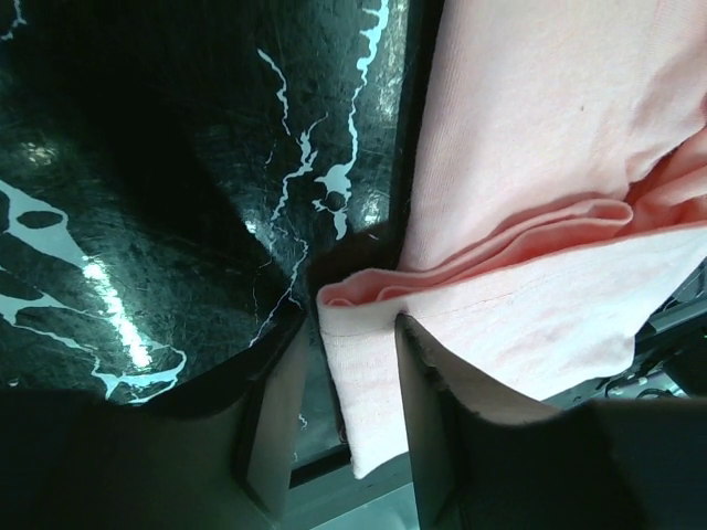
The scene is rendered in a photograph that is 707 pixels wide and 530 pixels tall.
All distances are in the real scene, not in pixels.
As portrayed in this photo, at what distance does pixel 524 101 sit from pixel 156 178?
0.296 feet

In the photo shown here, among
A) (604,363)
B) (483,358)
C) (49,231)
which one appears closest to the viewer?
(49,231)

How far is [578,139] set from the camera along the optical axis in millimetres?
129

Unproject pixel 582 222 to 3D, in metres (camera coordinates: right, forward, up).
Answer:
(0.082, 0.153, 0.017)

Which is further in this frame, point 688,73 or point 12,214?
point 688,73

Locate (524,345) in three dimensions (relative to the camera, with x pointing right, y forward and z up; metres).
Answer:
(0.085, 0.215, -0.038)

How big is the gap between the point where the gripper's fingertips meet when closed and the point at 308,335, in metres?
0.016

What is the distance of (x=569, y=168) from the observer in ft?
0.450

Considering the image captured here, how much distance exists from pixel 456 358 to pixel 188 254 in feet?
0.235

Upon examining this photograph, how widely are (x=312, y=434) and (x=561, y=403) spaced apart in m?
0.306

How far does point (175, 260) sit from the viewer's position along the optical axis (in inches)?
4.28

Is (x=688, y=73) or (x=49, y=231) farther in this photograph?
(x=688, y=73)

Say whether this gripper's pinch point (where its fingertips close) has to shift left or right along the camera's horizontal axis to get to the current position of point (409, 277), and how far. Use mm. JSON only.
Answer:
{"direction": "right", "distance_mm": 19}

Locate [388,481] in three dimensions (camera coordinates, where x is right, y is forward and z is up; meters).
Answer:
(0.029, 0.372, -0.185)

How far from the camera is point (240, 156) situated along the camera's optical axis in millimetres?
96

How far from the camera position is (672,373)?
0.444m

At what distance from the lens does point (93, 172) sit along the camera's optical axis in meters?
0.085

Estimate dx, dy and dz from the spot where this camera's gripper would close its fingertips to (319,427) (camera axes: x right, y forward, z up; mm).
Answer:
(-17, 79, -65)

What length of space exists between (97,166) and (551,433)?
0.090m

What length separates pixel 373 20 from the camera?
0.087 metres

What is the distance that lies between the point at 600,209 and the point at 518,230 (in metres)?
0.035

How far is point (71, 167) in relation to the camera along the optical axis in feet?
0.270

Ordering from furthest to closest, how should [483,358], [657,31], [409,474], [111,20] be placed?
[409,474] > [483,358] > [657,31] > [111,20]

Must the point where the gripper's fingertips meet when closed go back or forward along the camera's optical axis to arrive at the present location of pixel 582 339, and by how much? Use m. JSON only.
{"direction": "forward", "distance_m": 0.096}

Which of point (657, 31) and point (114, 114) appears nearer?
point (114, 114)

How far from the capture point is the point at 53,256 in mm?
94

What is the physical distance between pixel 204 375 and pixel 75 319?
0.149 feet
